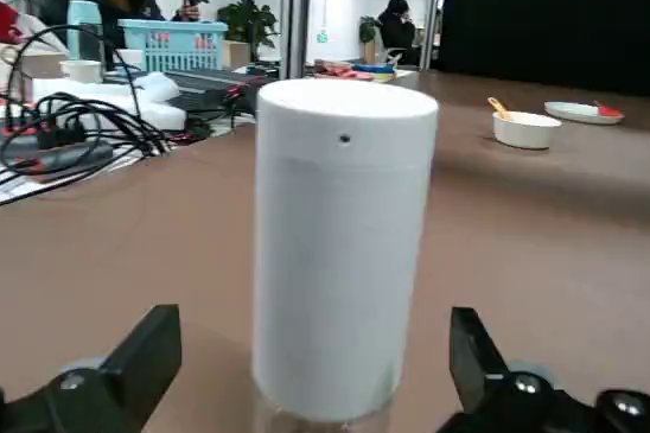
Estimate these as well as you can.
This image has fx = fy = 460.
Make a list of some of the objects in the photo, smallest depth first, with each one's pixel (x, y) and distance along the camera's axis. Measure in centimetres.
white cylindrical bottle: [343, 171], 13.0 cm
white bowl: [524, 129], 80.6 cm
white paper cup: [82, 71], 89.2 cm
light blue bottle: [85, 14], 107.4 cm
white plate: [588, 114], 110.8 cm
white paper cup: [131, 57], 118.0 cm
blue plastic basket: [166, 45], 125.0 cm

